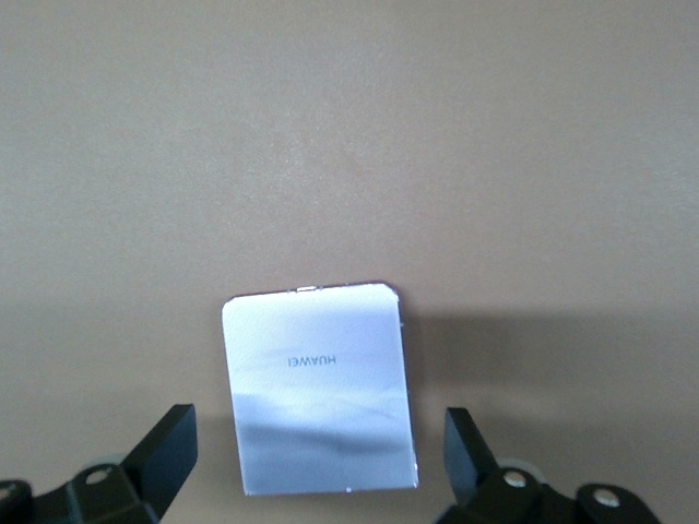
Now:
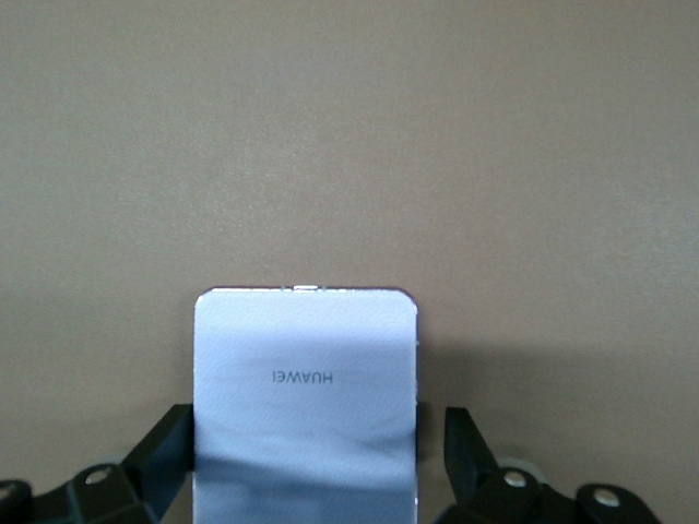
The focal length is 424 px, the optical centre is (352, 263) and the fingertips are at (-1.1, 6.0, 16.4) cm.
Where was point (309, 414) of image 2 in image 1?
[320, 389]
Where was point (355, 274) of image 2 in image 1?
[349, 272]
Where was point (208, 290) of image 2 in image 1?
[230, 299]
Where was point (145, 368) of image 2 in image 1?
[190, 363]
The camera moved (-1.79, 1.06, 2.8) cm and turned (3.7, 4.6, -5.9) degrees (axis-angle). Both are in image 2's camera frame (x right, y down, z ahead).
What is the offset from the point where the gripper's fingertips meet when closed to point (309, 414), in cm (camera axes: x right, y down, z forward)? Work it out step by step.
In image 1: (320, 389)
Lens distortion: small
Without the rotation = (320, 389) rotated by (-3.7, -4.6, 5.9) degrees = (270, 415)
Shift in x = 270 - 309 = -39 px
Pixels from centre = 270 - 352 = -82 px
Depth = (focal length × move right - pixels from centre × move ahead) / shift = (424 × (-1.79) - (-82) × 2.8) / (-39) = (-758.96 - (-229.6)) / (-39) = -529.36 / (-39) = 13.6 cm
Right of the camera = (x - centre x) × depth / focal length = (309 - 352) × 13.6 / 424 = -1.4 cm
Down from the camera = (y - centre y) × depth / focal length = (414 - 263) × 13.6 / 424 = 4.8 cm
Offset = (right, down, depth) - fingertips = (-1.4, 4.8, 13.6) - (-1.1, 6.0, 16.4) = (-0.3, -1.2, -2.8) cm
Would the fingertips close on that exact spot? maybe
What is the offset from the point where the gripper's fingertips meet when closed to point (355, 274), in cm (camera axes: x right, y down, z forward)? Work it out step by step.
In image 1: (349, 272)
Lens distortion: small
Without the rotation = (349, 272) rotated by (-3.7, -4.6, 5.9) degrees = (313, 297)
Shift in x = 313 - 355 = -42 px
Pixels from centre = 313 - 352 = -39 px
Depth = (focal length × move right - pixels from centre × move ahead) / shift = (424 × (-1.79) - (-39) × 2.8) / (-42) = (-758.96 - (-109.2)) / (-42) = -649.76 / (-42) = 15.5 cm
Right of the camera = (x - centre x) × depth / focal length = (355 - 352) × 15.5 / 424 = 0.1 cm
Down from the camera = (y - centre y) × depth / focal length = (274 - 263) × 15.5 / 424 = 0.4 cm
Offset = (right, down, depth) - fingertips = (0.1, 0.4, 15.5) - (-1.1, 6.0, 16.4) = (1.2, -5.6, -0.9) cm
Would the fingertips close on that exact spot? no
